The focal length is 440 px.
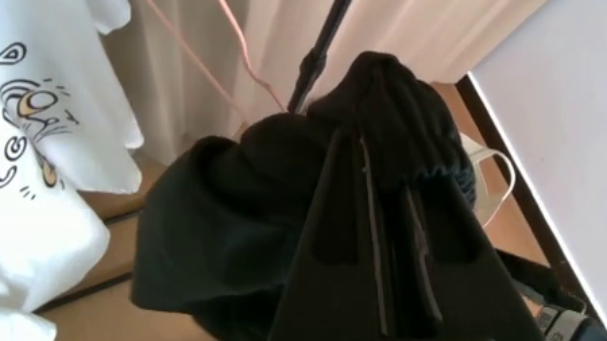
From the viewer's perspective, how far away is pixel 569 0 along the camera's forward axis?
1.206 m

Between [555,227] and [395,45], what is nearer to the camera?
[395,45]

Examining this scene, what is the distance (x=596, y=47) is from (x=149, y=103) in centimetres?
120.9

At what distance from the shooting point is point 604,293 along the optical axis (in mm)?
1421

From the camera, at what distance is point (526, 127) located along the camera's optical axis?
150.2cm

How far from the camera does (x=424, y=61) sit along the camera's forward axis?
1.459 metres

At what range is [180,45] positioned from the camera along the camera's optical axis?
94.4 centimetres

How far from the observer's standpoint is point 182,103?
3.816ft

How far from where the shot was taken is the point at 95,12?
617 millimetres

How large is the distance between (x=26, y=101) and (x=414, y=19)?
88.2 cm

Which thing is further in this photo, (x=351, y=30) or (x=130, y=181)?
(x=351, y=30)

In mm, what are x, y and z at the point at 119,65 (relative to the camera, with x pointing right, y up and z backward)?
(-322, 187, -803)

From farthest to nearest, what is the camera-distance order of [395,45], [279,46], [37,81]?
[395,45] → [279,46] → [37,81]

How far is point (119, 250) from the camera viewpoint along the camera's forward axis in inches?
50.46

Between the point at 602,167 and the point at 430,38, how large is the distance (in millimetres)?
673

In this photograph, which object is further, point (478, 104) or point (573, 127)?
point (478, 104)

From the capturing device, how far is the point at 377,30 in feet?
3.501

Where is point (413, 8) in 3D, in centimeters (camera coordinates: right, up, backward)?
(26.9, 39.7, -104.2)

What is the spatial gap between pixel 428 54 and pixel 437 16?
0.255 metres

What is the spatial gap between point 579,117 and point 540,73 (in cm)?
19.4

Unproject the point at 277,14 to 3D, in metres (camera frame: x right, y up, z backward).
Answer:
(-0.056, 0.345, -0.964)

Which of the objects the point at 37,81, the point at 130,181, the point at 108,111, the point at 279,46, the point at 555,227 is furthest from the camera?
the point at 555,227

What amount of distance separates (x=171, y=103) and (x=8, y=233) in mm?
555
